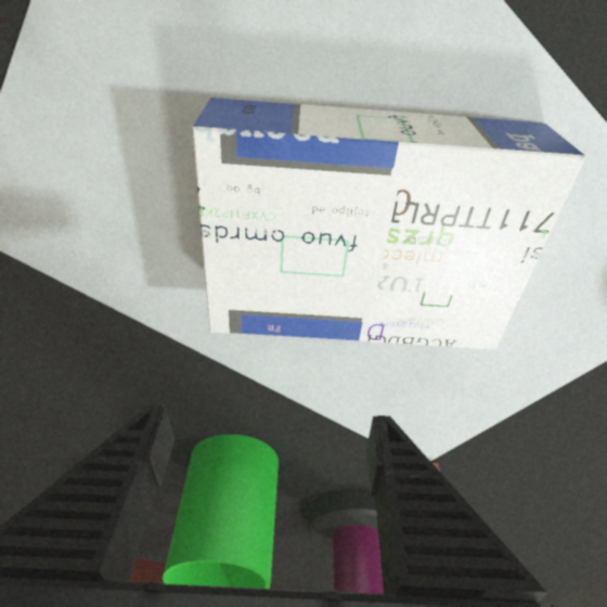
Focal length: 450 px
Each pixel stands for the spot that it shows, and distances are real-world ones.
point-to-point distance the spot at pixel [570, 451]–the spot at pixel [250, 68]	37.1 centimeters.
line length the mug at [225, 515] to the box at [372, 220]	23.3 centimeters.
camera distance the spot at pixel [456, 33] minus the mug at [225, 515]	-12.8 centimeters.
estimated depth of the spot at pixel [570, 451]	37.0 centimeters.
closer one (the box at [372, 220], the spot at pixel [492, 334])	The box at [372, 220].
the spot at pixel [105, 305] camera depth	28.0 centimeters.
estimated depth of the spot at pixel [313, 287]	21.5 centimeters.
